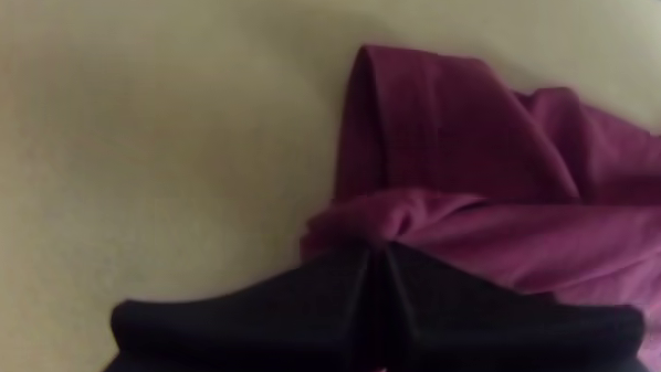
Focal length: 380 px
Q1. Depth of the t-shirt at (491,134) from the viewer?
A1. 15.9 cm

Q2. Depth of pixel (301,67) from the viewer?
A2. 16.7 cm

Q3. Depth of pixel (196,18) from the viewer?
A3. 16.1 cm

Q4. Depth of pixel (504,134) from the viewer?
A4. 15.9 cm

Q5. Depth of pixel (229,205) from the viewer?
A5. 15.6 cm

